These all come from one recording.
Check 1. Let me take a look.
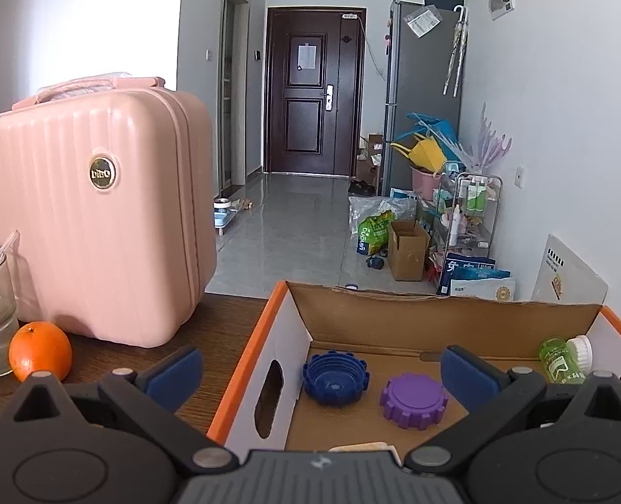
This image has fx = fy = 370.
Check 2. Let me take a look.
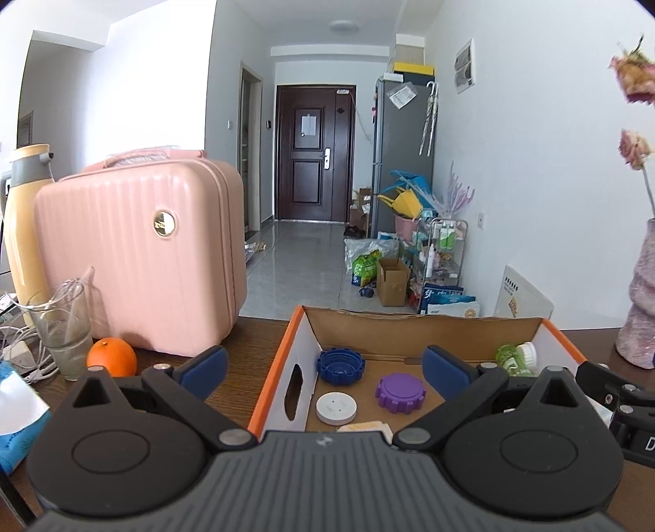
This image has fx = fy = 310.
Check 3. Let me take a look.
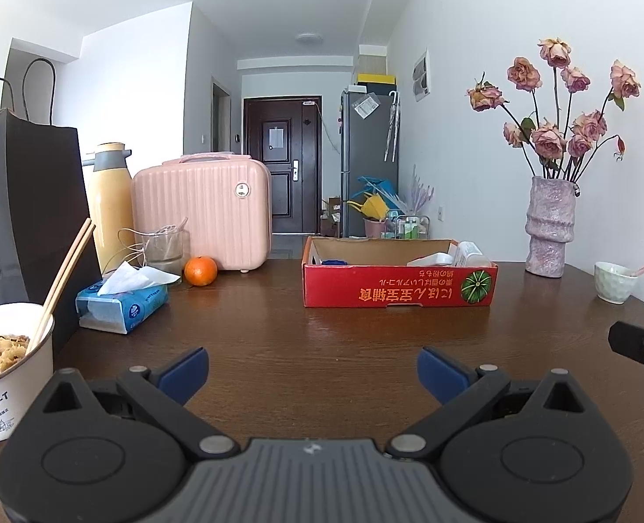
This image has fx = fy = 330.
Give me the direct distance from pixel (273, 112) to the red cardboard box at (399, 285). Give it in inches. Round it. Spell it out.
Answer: One hundred eighty-six inches
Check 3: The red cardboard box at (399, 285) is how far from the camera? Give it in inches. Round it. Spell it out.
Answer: Twenty inches
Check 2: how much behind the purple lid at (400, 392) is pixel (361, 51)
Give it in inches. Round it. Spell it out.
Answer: One hundred twenty-three inches
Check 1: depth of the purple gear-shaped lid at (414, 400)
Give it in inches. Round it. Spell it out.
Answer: Ten inches
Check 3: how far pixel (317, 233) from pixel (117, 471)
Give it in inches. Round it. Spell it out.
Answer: One hundred ninety-five inches
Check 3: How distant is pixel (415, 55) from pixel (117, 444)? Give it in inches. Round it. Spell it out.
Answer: One hundred seventeen inches
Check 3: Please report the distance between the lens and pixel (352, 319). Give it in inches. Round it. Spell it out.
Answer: Nineteen inches
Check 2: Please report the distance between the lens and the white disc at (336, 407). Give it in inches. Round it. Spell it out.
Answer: Eleven inches
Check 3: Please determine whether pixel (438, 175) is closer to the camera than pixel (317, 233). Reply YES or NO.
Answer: YES
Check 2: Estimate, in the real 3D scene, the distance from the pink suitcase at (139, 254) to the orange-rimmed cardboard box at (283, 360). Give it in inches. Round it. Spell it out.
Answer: Eight inches
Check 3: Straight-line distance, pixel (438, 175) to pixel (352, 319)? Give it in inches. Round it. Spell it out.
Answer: Seventy-three inches
